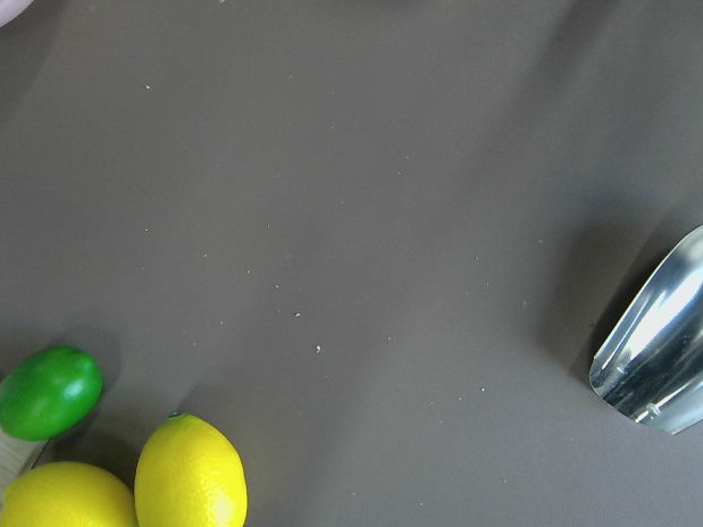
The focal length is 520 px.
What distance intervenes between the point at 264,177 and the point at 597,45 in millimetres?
243

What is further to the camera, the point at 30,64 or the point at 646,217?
the point at 30,64

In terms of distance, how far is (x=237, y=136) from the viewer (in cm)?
36.9

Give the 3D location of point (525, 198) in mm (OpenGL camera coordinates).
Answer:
(116, 44, -351)

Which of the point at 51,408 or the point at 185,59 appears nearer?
the point at 51,408

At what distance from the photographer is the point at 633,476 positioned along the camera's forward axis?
13.42 inches

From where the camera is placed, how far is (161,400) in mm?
369

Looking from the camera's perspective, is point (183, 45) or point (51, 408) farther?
point (183, 45)

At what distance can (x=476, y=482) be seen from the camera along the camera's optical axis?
34.9 cm

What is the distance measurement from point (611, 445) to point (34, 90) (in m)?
0.473

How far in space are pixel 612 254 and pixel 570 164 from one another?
0.066m

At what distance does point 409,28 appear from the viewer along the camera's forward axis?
0.361m

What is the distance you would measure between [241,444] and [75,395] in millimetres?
112

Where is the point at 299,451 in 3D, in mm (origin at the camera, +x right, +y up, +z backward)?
(-36, -129, -361)

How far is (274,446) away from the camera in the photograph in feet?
1.188

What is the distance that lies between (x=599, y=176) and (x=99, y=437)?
0.389 metres

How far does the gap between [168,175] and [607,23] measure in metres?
0.318

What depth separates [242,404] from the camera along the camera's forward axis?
1.196ft

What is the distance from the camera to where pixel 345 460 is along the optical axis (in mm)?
357

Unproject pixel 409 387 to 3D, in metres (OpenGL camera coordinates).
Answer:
(0.039, -0.084, -0.355)

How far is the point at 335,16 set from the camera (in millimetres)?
366
